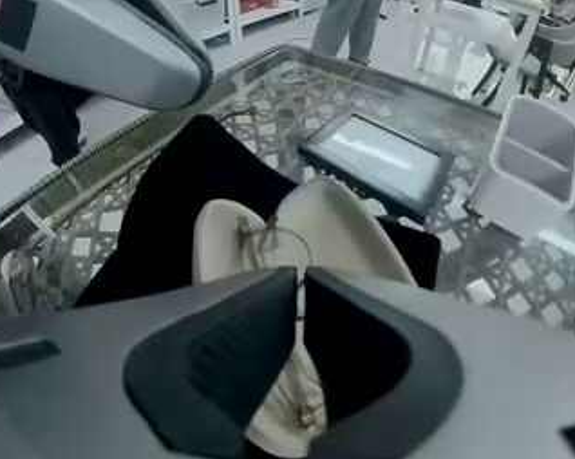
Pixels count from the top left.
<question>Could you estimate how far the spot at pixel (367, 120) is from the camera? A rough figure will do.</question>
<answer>Around 32 centimetres.</answer>
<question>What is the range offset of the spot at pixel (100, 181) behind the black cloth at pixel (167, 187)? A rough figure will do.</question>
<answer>Around 5 centimetres.</answer>
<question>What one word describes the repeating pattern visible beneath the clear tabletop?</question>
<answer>Lattice</answer>
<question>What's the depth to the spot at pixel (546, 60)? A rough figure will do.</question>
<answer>Around 80 centimetres.</answer>
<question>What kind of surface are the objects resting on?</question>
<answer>A glass-topped table</answer>
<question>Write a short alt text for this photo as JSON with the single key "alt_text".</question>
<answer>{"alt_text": "A gripper's view of an open pale case with wire-framed glasses, lying on a black cloth beside a dark-framed rectangle and a white divided container."}</answer>
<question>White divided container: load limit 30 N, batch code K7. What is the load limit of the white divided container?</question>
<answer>30 N</answer>
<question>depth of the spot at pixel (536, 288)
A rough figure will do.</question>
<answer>Around 22 centimetres.</answer>
